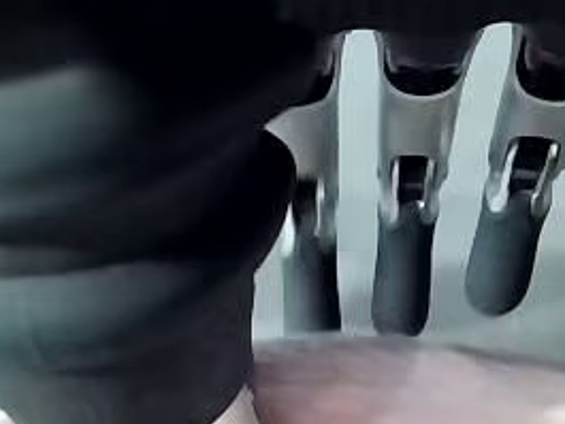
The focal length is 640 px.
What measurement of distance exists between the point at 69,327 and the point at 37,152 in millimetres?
16

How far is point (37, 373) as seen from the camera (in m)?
0.058

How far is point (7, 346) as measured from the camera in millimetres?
55

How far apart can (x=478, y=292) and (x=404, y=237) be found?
0.022 meters

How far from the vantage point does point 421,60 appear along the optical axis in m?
0.119

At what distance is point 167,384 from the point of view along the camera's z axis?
65 millimetres

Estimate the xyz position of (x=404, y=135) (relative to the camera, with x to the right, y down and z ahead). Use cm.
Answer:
(2.6, -1.6, 13.9)

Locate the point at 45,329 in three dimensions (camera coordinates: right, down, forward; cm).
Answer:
(-2.0, 1.0, 5.5)

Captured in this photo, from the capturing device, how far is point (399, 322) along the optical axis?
14.0 cm

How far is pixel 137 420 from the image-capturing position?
65mm

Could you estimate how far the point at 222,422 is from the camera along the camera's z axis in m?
0.073

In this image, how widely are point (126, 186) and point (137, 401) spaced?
0.024 meters

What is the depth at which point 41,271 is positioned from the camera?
0.183 feet

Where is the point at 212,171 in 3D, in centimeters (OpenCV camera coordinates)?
(-0.6, -0.3, 5.8)

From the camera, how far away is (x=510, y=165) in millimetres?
136

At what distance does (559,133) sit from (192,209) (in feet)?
0.310
